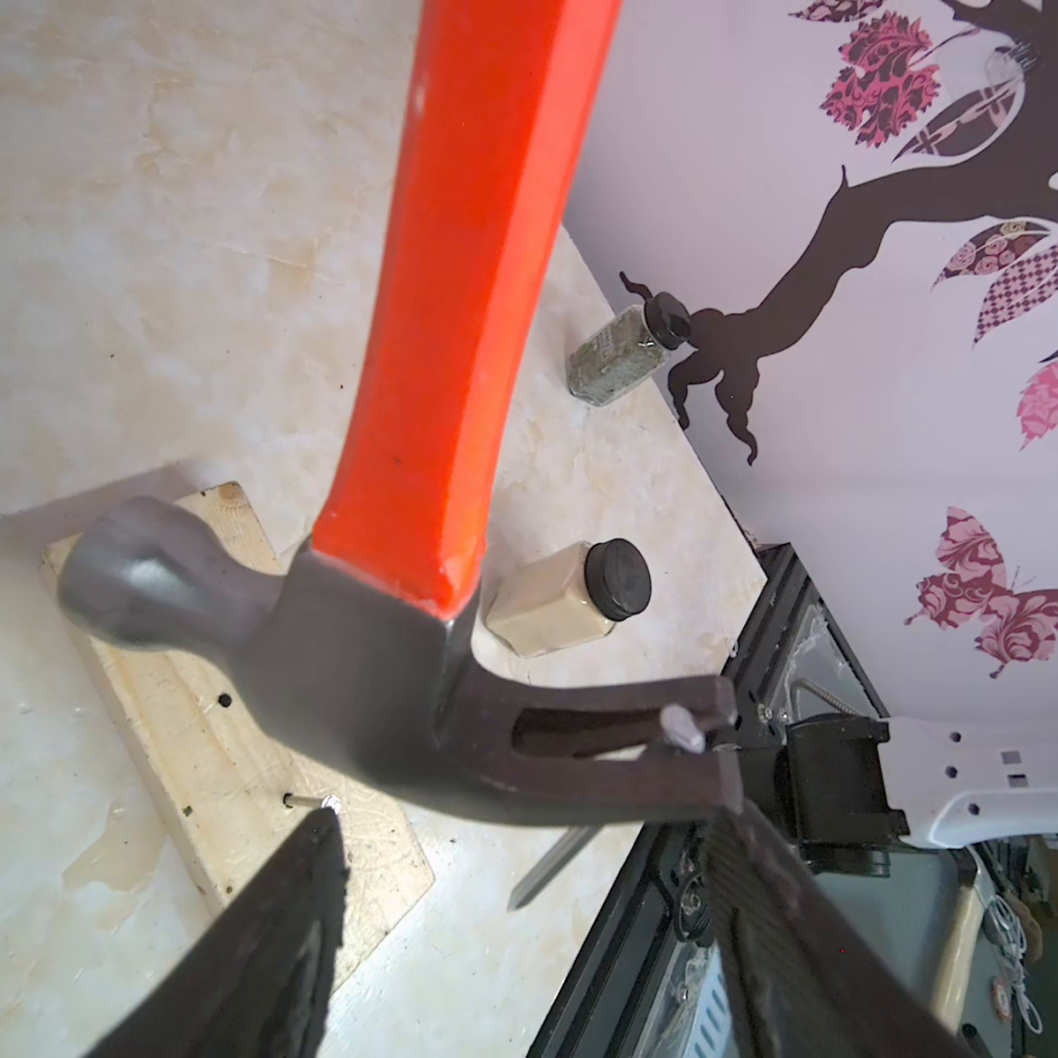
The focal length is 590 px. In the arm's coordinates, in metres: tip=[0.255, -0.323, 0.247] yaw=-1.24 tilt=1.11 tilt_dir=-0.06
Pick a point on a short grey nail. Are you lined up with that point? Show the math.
Short grey nail: at (681, 731)
Going straight down, the gripper lands at: (522, 840)
Gap right in the image ≈ 0.010 m
Gap up in the image ≈ 0.013 m
Image right, in the arm's axes = (cos(yaw), sin(yaw)) = (cos(-1.24), sin(-1.24)) = (0.325, -0.946)
Image up, in the arm's axes = (-sin(yaw), cos(yaw)) = (0.946, 0.325)
Move = gap right × image right + gap up × image up = 0.010 × (0.325, -0.946) + 0.013 × (0.946, 0.325) = (0.016, -0.005) m
Goal = tip + move = (0.255, -0.323) + (0.016, -0.005) = (0.271, -0.328) m
Distance to move = √(0.016² + (-0.005)²) = 0.017 m
Lined up (within 0.02 m)? 0.017 < 0.02, so yes
